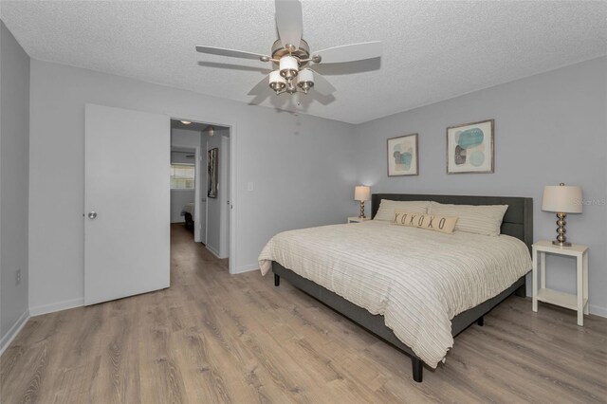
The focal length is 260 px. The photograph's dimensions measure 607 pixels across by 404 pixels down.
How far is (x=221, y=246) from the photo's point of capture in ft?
15.0

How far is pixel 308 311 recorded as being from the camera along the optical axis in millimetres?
2557

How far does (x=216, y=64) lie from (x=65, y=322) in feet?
9.17

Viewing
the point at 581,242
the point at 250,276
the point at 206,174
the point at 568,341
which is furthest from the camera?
the point at 206,174

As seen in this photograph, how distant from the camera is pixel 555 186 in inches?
97.0

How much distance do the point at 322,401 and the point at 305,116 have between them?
153 inches

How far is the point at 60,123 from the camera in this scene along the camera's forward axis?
2.56 metres

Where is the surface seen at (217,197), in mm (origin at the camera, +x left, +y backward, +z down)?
(1613, -4836, -80)

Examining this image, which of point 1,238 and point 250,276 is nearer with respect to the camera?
point 1,238

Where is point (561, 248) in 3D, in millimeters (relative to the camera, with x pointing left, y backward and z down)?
(-2386, -2385, 435)

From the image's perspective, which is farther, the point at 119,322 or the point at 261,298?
the point at 261,298

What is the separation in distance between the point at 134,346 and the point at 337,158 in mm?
3938

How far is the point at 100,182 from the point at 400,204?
3767 millimetres

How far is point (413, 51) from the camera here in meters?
2.34

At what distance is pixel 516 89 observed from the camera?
9.68 ft

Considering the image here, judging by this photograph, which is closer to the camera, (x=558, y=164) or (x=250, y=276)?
(x=558, y=164)

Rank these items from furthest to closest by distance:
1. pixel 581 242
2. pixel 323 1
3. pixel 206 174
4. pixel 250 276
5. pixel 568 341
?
pixel 206 174, pixel 250 276, pixel 581 242, pixel 568 341, pixel 323 1

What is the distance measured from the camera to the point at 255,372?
5.59ft

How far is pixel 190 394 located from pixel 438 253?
1961mm

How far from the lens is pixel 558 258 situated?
2701 mm

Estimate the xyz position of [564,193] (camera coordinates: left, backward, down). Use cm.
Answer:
(-243, -239, -7)

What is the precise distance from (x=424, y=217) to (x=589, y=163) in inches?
61.7

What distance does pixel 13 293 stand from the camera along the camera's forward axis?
212 cm
